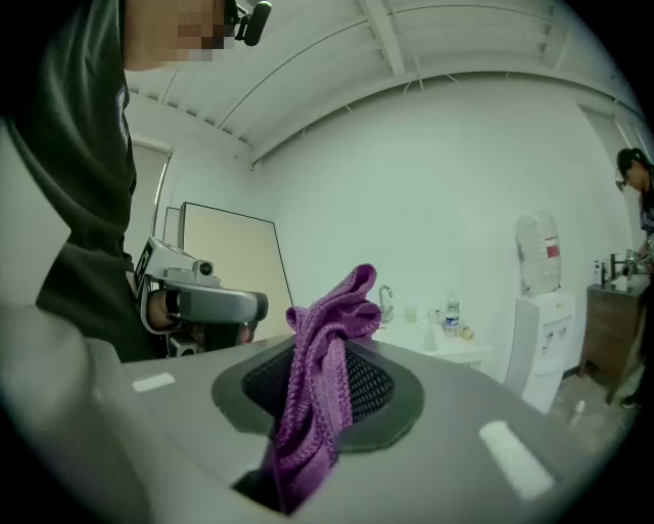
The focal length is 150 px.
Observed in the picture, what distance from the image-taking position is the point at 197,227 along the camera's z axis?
99.5 centimetres

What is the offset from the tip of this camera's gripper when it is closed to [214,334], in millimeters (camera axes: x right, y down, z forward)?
(-128, 36, 45)

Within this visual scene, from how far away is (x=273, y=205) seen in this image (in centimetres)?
168.1

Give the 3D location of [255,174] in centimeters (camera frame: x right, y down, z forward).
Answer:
(-95.4, -116.2, 183.7)

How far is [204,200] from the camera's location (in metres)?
1.251

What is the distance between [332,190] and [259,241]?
33.47 inches

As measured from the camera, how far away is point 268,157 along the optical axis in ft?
5.814

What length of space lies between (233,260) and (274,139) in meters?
1.545

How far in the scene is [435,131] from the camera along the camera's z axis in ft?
2.805

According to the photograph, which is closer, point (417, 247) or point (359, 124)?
point (417, 247)

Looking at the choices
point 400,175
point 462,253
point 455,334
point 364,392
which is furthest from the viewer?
point 400,175

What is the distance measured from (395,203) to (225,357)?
1226 mm

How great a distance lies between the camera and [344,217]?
1.253 m

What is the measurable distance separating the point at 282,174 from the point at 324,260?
1147 mm

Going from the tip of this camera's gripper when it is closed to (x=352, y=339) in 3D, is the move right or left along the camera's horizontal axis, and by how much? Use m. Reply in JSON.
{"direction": "right", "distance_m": 0.024}

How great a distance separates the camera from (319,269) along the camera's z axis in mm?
1374

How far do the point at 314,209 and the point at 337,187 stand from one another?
11.56 inches

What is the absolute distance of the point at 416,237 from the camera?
97.8cm

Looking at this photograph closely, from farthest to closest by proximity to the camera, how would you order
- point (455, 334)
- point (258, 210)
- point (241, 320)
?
point (258, 210) > point (455, 334) > point (241, 320)

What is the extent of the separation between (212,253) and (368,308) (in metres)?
1.319

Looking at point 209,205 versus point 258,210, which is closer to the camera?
point 209,205

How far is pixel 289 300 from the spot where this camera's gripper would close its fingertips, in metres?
1.503

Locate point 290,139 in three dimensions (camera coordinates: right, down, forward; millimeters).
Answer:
(-438, -1480, 1595)

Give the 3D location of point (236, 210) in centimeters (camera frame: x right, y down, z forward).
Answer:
(-99.3, -55.2, 152.8)

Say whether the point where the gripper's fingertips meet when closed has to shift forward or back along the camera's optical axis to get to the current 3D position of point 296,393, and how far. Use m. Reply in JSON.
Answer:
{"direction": "back", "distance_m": 0.034}

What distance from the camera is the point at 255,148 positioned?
5.673 ft
